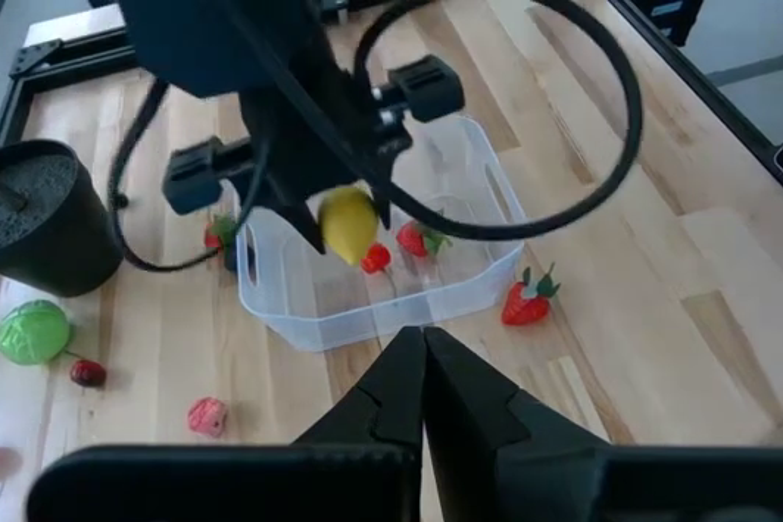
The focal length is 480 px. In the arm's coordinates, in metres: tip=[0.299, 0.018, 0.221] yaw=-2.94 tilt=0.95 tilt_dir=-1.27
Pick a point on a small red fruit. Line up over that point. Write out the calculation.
Small red fruit: pixel (420, 240)
Spot straight below the gripper: (457, 502)
Gap right in the picture ~ -0.014 m
Gap up in the picture ~ 0.197 m
Picture right, in the arm's axes = (cos(yaw), sin(yaw)) = (cos(-2.94), sin(-2.94)) = (-0.980, -0.200)
Picture up, in the arm's axes = (-sin(yaw), cos(yaw)) = (0.200, -0.980)
Move = gap right * picture right + gap up * picture up = -0.014 * (-0.980, -0.200) + 0.197 * (0.200, -0.980) = (0.053, -0.190) m
Goal = tip + move = (0.299, 0.018) + (0.053, -0.190) = (0.352, -0.172) m
Length of the move = sqrt(0.053**2 + (-0.190)**2) = 0.197 m
Lined up before moving (within 0.02 m)? 0.197 >= 0.02, so no
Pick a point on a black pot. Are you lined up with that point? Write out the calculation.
Black pot: pixel (61, 256)
Spot straight below the gripper: (457, 502)
Gap right in the picture ~ -0.300 m
Gap up in the picture ~ 0.178 m
Picture right, in the arm's axes = (cos(yaw), sin(yaw)) = (cos(-2.94), sin(-2.94)) = (-0.980, -0.200)
Picture up, in the arm's axes = (-sin(yaw), cos(yaw)) = (0.200, -0.980)
Move = gap right * picture right + gap up * picture up = -0.300 * (-0.980, -0.200) + 0.178 * (0.200, -0.980) = (0.330, -0.114) m
Goal = tip + move = (0.299, 0.018) + (0.330, -0.114) = (0.629, -0.096) m
Length of the move = sqrt(0.330**2 + (-0.114)**2) = 0.349 m
Lined up (within 0.02 m)? 0.349 >= 0.02, so no
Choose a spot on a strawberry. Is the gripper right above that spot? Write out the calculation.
Strawberry: pixel (527, 299)
Spot straight below the gripper: (457, 502)
Gap right in the picture ~ 0.063 m
Gap up in the picture ~ 0.132 m
Picture right, in the arm's axes = (cos(yaw), sin(yaw)) = (cos(-2.94), sin(-2.94)) = (-0.980, -0.200)
Picture up, in the arm's axes = (-sin(yaw), cos(yaw)) = (0.200, -0.980)
Move = gap right * picture right + gap up * picture up = 0.063 * (-0.980, -0.200) + 0.132 * (0.200, -0.980) = (-0.035, -0.142) m
Goal = tip + move = (0.299, 0.018) + (-0.035, -0.142) = (0.264, -0.124) m
Length of the move = sqrt((-0.035)**2 + (-0.142)**2) = 0.146 m
Lined up (within 0.02 m)? 0.146 >= 0.02, so no
